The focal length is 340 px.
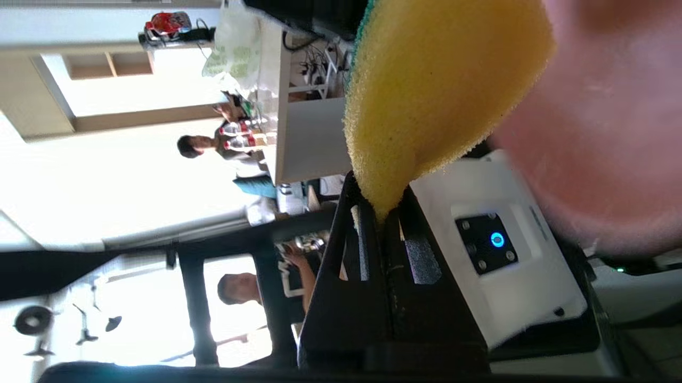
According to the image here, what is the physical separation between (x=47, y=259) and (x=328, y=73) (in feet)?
9.947

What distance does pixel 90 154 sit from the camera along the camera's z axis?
3.241 m

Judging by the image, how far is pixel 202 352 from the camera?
19.0cm

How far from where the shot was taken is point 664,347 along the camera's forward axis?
0.914m

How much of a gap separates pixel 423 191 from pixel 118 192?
4.096 meters

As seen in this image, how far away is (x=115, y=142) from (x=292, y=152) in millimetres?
2360

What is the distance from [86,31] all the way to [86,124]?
929 millimetres

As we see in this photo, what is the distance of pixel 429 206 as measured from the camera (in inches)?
9.78

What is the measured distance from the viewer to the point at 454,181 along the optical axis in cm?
29.0

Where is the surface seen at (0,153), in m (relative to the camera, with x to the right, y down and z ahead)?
(-2.819, -0.316, 2.799)

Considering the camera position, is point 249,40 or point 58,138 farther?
point 58,138

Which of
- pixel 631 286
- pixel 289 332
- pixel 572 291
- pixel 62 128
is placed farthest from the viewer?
pixel 62 128

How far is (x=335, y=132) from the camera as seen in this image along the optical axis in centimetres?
203.5

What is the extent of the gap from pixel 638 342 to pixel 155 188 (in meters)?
4.002

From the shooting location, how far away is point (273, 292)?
9.05 inches

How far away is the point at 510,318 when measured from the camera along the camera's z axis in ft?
0.831

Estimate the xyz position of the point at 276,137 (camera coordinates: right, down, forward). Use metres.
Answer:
(-0.298, -0.248, 1.547)

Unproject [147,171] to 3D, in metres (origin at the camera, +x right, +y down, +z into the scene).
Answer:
(-2.041, -0.224, 3.562)

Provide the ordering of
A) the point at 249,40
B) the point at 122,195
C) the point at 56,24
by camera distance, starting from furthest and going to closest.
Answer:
the point at 122,195 > the point at 56,24 > the point at 249,40

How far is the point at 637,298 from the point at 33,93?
12.687ft

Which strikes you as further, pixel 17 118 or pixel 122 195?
pixel 122 195

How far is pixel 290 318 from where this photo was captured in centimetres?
22.9
